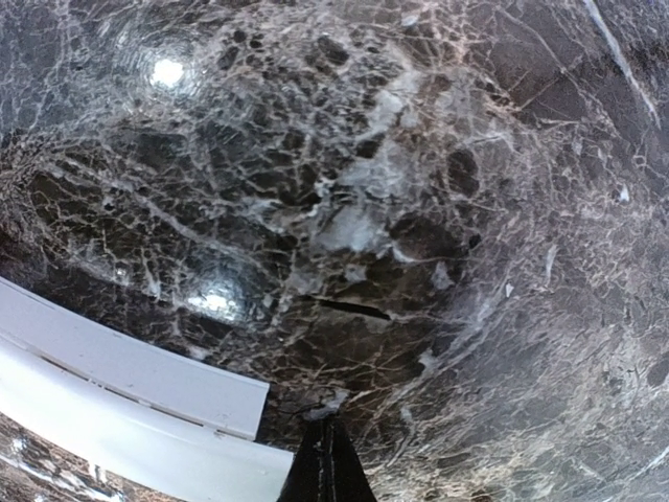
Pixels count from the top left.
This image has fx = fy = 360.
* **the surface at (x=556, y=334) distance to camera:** 86 millimetres
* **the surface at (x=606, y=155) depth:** 72 millimetres
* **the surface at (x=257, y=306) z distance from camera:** 84 millimetres
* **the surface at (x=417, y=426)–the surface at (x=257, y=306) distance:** 58 millimetres
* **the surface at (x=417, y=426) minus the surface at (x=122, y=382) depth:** 22 millimetres
